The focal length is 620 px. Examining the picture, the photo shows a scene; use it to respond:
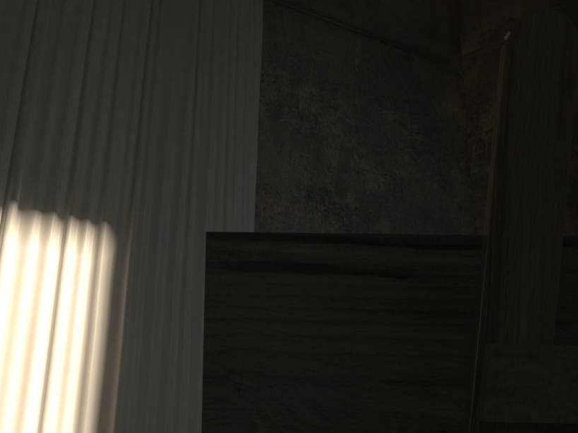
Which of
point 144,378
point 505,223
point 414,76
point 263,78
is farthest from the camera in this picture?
point 414,76

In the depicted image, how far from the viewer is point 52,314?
6.78 m

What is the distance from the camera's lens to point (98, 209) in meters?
7.50

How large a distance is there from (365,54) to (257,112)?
2.61 m

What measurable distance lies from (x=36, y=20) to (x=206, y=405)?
8627 mm

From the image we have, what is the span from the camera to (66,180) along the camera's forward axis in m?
7.49

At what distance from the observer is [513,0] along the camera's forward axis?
11.7m

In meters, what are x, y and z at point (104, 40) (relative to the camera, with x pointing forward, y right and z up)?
(8.41, -2.39, 2.25)

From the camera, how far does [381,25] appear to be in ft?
36.6

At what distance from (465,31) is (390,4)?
1.55 m

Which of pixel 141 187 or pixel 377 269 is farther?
pixel 141 187

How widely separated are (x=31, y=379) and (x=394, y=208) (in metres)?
5.83

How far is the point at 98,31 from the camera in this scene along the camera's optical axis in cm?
841

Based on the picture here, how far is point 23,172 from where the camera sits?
7.21 m

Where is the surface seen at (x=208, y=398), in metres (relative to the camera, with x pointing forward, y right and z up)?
(0.39, -0.05, -0.12)

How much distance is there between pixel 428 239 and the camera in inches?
16.1

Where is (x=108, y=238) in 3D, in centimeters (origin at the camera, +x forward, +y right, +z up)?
(737, -214, -26)

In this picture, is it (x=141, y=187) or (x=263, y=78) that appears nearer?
(x=141, y=187)

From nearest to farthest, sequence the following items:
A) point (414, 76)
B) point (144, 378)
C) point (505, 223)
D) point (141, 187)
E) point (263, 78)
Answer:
point (505, 223) → point (144, 378) → point (141, 187) → point (263, 78) → point (414, 76)

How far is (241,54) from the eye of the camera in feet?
30.6

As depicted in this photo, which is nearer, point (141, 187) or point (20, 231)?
point (20, 231)

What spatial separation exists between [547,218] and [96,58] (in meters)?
8.50

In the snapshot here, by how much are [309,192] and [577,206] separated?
424 centimetres
